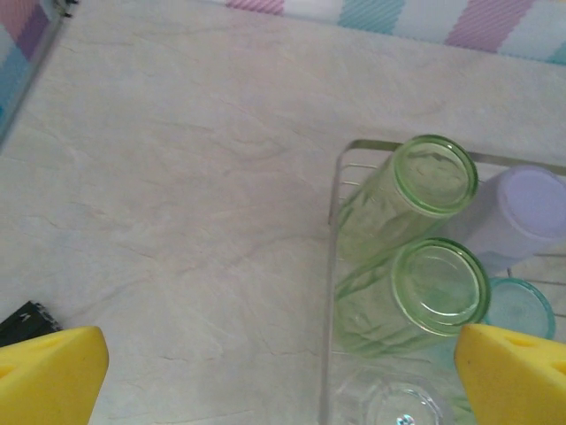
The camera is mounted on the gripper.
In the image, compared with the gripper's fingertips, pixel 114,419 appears lower.
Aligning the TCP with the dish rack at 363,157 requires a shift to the right.
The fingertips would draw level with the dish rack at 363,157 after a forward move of 35.5 centimetres.
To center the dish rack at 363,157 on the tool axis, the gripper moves 10.7 centimetres right and 5.5 centimetres down.
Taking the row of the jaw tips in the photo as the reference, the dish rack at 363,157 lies above it.
